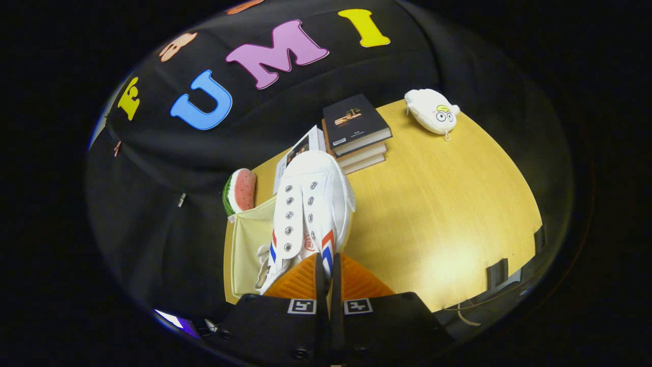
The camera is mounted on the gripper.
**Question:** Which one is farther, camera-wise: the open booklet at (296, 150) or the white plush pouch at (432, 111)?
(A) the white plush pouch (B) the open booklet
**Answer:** (B)

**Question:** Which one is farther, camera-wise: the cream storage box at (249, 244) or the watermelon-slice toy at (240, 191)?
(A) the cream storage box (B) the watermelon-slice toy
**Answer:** (B)

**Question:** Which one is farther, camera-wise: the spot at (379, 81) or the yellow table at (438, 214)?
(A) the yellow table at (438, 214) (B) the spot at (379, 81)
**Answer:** (B)

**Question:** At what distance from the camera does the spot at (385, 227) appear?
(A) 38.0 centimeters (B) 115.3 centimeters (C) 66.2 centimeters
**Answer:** (A)

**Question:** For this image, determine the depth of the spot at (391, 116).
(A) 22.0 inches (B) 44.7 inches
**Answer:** (A)

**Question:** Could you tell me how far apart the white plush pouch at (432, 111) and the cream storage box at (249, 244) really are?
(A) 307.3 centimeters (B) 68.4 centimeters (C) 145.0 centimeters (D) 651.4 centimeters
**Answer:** (B)

